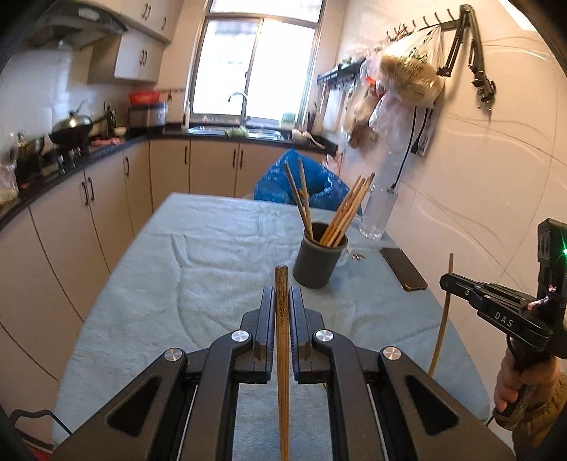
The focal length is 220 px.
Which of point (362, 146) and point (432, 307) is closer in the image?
point (432, 307)

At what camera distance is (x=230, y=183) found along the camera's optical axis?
1573mm

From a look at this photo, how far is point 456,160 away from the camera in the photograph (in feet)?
1.545

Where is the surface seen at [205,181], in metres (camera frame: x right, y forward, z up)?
(-0.587, 1.545, 0.415)

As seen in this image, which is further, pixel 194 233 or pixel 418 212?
pixel 418 212

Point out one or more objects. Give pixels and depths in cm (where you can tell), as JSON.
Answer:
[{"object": "wooden chopstick", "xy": [282, 340]}, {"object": "black phone", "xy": [403, 268], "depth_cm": 49.3}, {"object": "dark grey cup", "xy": [316, 262], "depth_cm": 36.8}, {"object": "light blue cloth", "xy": [184, 270], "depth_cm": 37.1}, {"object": "glass mug", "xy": [377, 213]}]

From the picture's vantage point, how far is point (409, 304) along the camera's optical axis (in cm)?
39.6

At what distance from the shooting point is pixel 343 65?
1.041 meters

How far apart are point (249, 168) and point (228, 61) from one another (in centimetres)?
123.5

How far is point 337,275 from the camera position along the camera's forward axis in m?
0.448

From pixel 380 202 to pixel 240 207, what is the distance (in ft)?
1.327

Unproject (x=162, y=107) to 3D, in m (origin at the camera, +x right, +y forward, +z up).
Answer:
(-0.903, 1.239, 0.969)

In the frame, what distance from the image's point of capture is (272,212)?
0.629 meters

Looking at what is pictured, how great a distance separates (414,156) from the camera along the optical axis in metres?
0.671

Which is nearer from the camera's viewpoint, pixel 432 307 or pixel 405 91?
pixel 432 307

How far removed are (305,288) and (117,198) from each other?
4.230 feet

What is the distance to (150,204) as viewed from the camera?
1.573m

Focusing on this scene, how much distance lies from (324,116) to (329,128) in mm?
203
